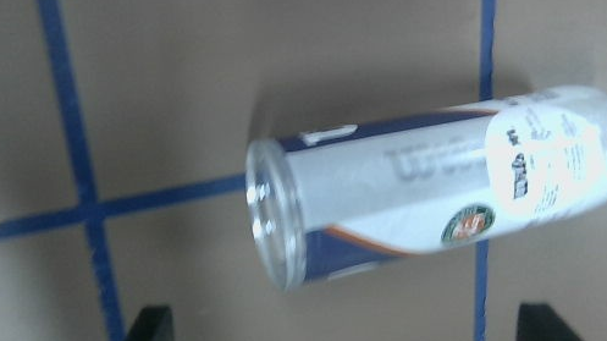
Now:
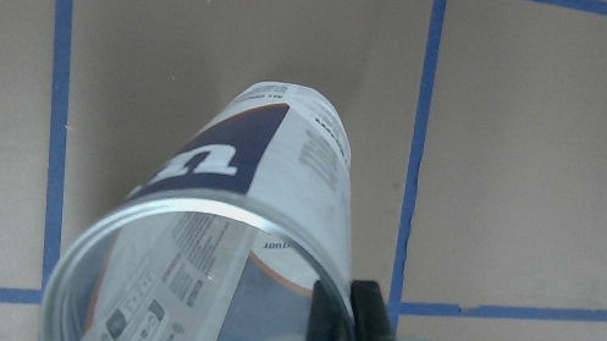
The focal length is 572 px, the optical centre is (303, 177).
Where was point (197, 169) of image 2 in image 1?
moved
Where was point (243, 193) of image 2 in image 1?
moved
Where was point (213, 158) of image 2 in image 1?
moved
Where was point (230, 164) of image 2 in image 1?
moved
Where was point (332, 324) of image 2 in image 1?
moved
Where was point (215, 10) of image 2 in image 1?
out of view
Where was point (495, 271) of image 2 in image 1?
out of view
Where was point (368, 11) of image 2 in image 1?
out of view
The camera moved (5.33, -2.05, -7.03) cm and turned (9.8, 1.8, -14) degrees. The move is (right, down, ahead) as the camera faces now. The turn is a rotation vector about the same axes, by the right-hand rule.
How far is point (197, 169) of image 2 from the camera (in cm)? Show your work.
Match in image 1: it moved, so can't triangulate
Depth ≈ 15.9 cm
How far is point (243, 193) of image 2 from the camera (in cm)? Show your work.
Match in image 1: it moved, so can't triangulate
Depth ≈ 14.2 cm
